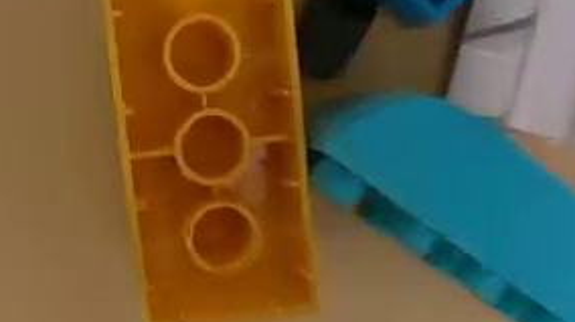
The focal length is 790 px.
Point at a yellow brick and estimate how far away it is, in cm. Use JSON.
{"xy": [260, 148], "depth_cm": 14.8}
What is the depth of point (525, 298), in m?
0.151
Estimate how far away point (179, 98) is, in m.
0.147
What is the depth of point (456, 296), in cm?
17.8
